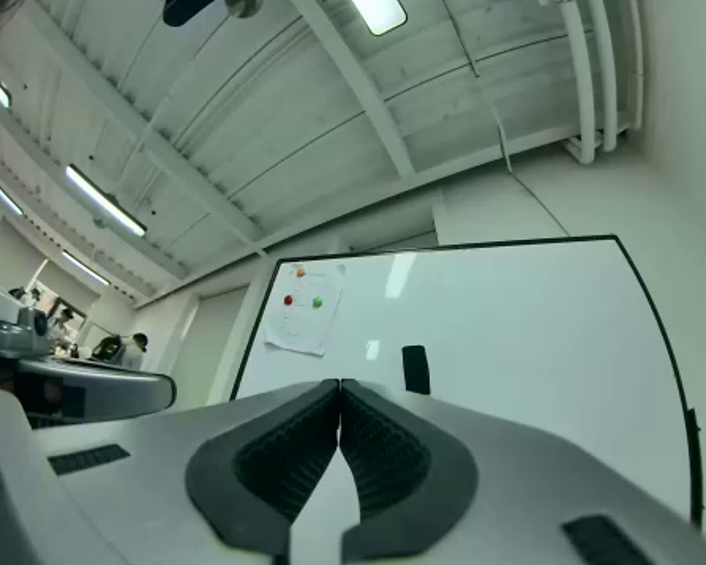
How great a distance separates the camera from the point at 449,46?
3.099 feet

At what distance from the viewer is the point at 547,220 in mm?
1058

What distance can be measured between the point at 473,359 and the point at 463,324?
8.9cm

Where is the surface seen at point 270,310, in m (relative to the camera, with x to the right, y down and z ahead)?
(-0.263, 0.092, 0.743)

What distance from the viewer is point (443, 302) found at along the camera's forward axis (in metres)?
0.613

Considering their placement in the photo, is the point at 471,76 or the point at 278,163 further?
the point at 278,163

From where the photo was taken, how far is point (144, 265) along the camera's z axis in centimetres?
348.9

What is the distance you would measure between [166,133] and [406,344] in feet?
8.014

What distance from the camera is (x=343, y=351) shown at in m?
0.608

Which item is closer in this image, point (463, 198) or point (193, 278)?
point (463, 198)

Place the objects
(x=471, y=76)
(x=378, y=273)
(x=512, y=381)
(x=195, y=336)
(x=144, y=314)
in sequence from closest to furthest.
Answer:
(x=512, y=381)
(x=378, y=273)
(x=471, y=76)
(x=195, y=336)
(x=144, y=314)

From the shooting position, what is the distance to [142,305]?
15.430ft

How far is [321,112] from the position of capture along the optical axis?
1375mm

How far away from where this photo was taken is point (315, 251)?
2.017m

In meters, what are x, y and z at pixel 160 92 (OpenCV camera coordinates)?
(-1.509, -1.465, 1.192)

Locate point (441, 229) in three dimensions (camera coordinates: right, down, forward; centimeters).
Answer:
(55.2, -32.2, 141.6)

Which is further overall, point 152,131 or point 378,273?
point 152,131

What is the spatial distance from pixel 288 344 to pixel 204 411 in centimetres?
60.8

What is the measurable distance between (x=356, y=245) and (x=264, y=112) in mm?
1296

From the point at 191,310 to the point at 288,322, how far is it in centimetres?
350.3

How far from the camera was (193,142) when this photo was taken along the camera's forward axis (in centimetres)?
158.7

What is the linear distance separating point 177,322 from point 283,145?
308.3cm

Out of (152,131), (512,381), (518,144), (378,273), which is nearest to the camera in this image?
(512,381)
